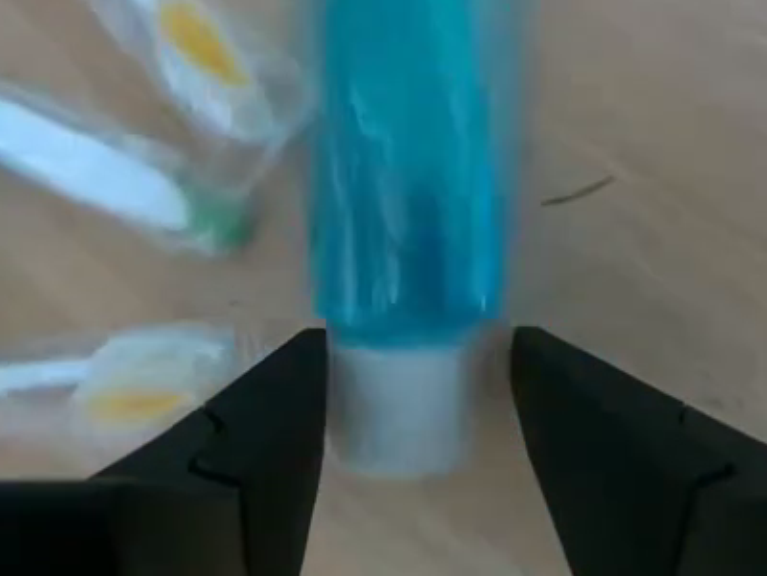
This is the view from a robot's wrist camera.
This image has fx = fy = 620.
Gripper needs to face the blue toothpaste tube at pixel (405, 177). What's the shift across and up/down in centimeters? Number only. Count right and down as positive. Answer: -0.3, -3.1
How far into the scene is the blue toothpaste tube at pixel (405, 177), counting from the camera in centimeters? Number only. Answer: 10.0
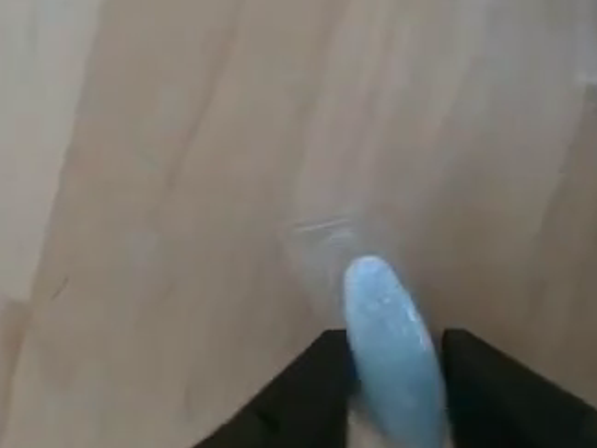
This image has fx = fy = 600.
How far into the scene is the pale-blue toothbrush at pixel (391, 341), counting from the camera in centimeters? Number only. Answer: 9.6
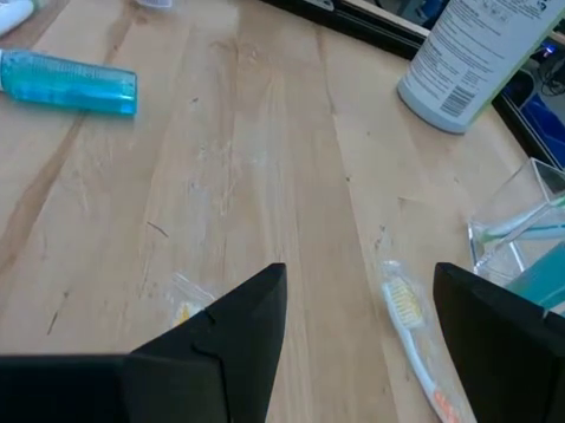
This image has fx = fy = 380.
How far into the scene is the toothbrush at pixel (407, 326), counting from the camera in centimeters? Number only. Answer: 23.7
